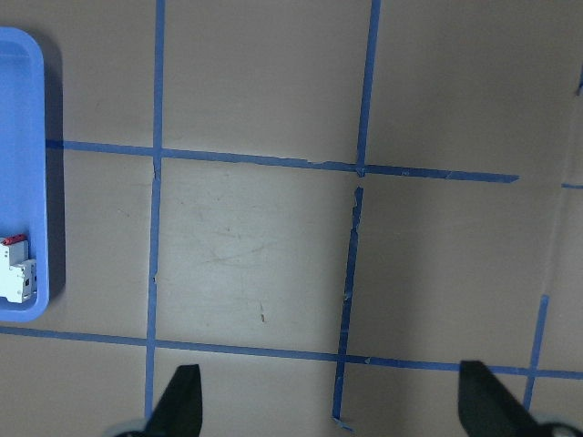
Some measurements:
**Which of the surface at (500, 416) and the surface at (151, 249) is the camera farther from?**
The surface at (151, 249), I'd say.

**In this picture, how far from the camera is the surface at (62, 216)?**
Roughly 0.509 m from the viewpoint.

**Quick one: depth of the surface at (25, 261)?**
I'd say 0.500 m.

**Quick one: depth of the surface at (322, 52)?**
About 0.477 m from the camera.

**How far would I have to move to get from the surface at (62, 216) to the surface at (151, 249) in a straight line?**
Close to 0.114 m.

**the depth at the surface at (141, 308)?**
About 0.526 m from the camera.

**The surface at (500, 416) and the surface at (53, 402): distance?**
I'd say 0.597 m.

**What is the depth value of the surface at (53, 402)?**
Somewhere near 0.547 m.

